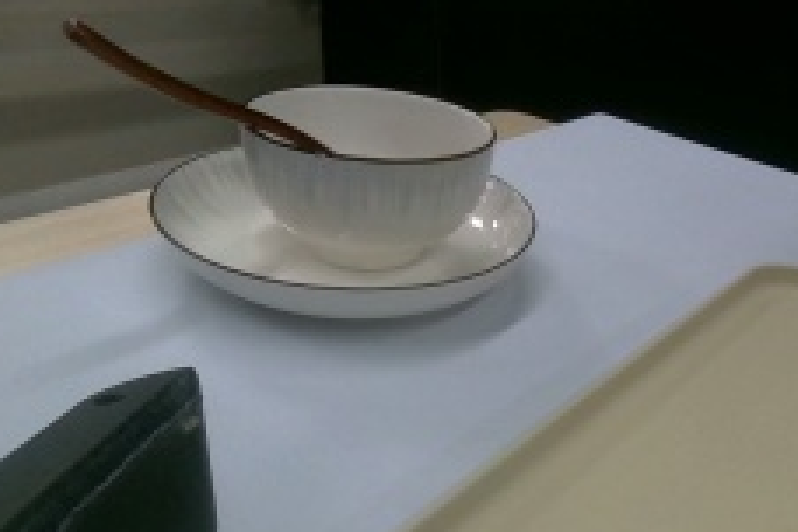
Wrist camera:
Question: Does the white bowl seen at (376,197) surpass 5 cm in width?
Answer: yep

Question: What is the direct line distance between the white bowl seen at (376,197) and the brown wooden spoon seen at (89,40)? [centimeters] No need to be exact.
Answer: Straight line: 11 cm.

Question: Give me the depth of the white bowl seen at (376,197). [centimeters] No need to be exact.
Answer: Roughly 31 cm from the viewpoint.

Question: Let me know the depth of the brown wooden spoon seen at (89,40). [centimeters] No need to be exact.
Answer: The depth is 26 cm.

